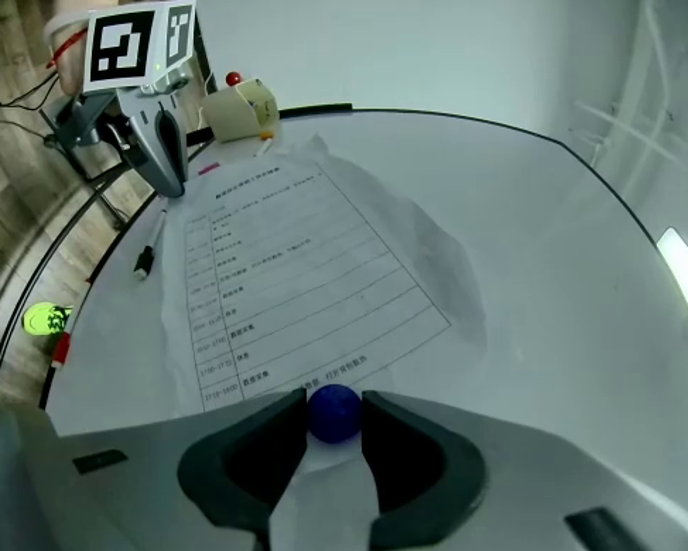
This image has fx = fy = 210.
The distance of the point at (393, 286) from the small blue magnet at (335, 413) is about nine centimetres.
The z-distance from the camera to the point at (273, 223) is eighteen centimetres.
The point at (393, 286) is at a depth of fourteen centimetres.
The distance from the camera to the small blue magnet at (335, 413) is ten centimetres.
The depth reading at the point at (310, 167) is twenty-four centimetres.
